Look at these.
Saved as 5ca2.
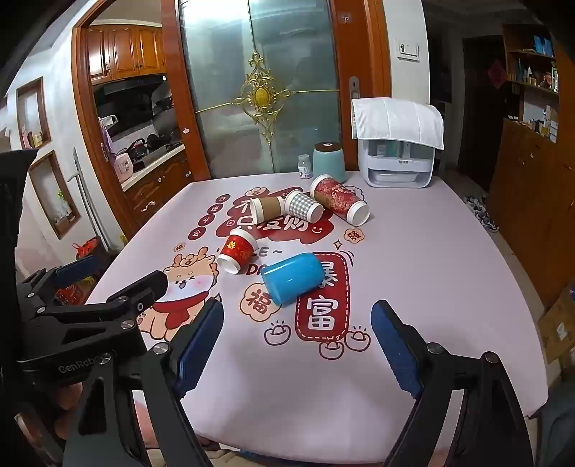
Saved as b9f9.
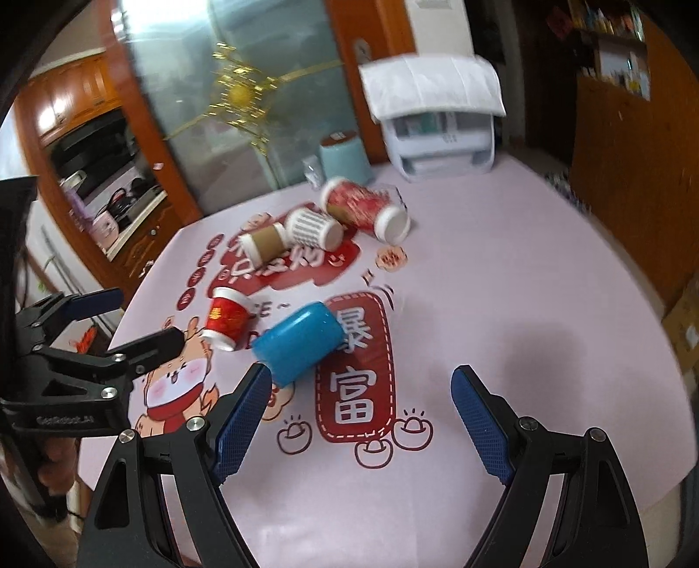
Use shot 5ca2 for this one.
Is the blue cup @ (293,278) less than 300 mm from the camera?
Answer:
no
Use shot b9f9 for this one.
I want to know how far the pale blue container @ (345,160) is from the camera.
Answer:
Roughly 559 mm.
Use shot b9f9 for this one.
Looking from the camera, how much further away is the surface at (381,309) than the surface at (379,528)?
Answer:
My estimate is 178 mm.
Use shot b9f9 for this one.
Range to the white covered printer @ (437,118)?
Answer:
It's roughly 487 mm from the lens.
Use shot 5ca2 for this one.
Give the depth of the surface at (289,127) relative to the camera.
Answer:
Somewhere near 805 mm.
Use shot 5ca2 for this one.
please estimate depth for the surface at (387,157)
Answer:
Depth: 627 mm.
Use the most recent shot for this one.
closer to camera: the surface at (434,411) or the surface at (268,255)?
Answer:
The nearer one is the surface at (434,411).
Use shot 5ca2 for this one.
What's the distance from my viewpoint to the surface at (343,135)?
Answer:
772 mm from the camera.
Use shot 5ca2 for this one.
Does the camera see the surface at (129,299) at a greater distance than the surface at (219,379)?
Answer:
no
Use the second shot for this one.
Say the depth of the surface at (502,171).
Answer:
Roughly 567 mm from the viewpoint.
